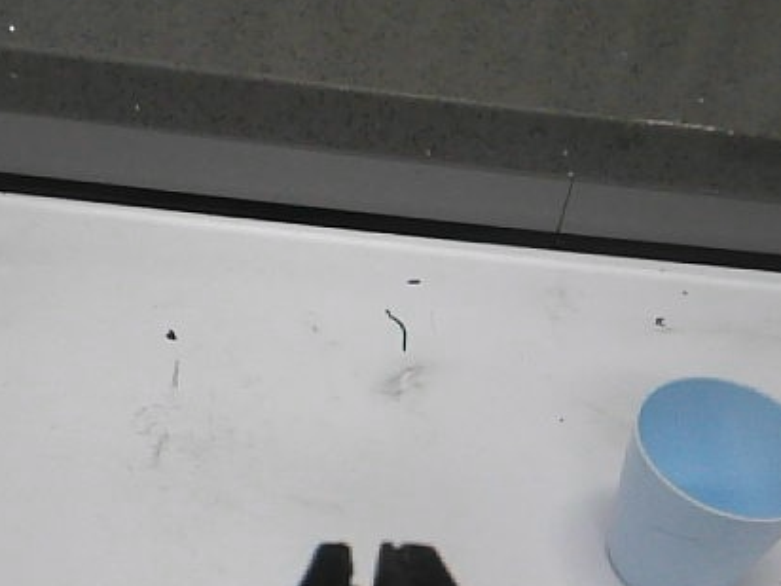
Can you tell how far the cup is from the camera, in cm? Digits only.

42.8

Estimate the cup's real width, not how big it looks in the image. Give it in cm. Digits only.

10.0

